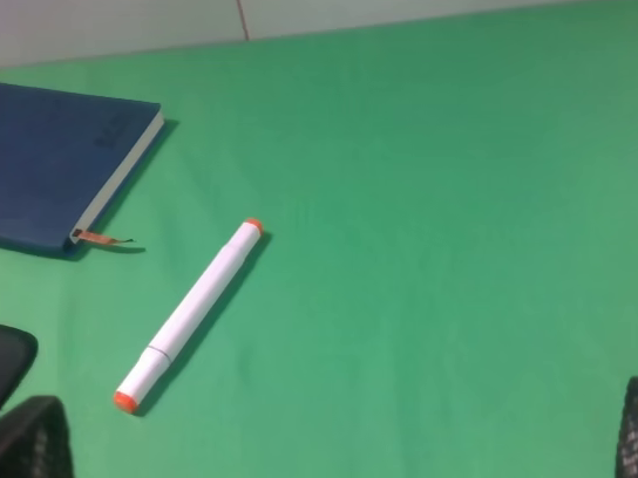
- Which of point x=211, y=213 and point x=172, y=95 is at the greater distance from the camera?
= point x=172, y=95
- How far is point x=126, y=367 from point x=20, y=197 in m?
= 0.177
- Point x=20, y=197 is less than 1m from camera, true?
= Yes.
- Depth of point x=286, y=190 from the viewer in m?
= 0.524
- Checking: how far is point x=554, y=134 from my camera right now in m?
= 0.535
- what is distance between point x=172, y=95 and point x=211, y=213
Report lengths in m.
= 0.160
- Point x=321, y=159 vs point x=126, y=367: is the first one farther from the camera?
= Yes.
